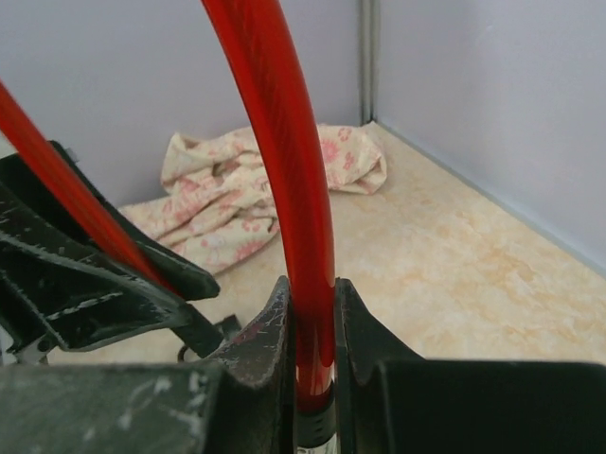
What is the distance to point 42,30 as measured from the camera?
1.812ft

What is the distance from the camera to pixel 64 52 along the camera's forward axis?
579 millimetres

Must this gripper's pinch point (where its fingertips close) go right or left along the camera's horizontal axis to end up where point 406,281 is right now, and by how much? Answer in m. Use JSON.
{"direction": "right", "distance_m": 0.146}

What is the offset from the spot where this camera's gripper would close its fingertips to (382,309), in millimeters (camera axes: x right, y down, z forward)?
(104, 94, 417)

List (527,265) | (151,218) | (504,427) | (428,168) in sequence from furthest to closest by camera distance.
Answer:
(428,168) > (151,218) > (527,265) > (504,427)

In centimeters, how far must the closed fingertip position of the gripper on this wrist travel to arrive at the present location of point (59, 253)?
13.1

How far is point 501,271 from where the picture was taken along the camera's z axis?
58.4 centimetres

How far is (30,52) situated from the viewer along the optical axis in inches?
22.07

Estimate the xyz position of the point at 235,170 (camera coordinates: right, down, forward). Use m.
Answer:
(-0.114, -0.097, 0.716)

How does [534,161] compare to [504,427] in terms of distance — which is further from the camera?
[534,161]

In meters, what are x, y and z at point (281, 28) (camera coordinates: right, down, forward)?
(-0.004, -0.038, 0.078)

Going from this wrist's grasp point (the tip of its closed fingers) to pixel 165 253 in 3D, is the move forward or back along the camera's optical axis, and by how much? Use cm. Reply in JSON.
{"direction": "forward", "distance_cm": 6.4}

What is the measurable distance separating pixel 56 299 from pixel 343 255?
1.532ft

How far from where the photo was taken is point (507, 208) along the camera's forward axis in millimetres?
672

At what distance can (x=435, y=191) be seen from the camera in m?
0.720

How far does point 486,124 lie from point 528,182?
119 mm

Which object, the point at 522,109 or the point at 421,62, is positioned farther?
the point at 421,62

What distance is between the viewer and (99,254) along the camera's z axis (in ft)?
0.669

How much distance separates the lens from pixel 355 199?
28.74 inches

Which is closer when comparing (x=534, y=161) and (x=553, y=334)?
(x=553, y=334)

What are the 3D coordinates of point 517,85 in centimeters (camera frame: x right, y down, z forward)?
(32.0, -21.1, 58.5)

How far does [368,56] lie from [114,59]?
1.547 feet

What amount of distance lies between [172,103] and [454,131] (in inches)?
19.51

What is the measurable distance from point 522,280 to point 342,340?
1.885 ft

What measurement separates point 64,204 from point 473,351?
488mm

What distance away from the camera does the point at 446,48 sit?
669mm

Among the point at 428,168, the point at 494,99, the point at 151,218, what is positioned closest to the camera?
the point at 494,99
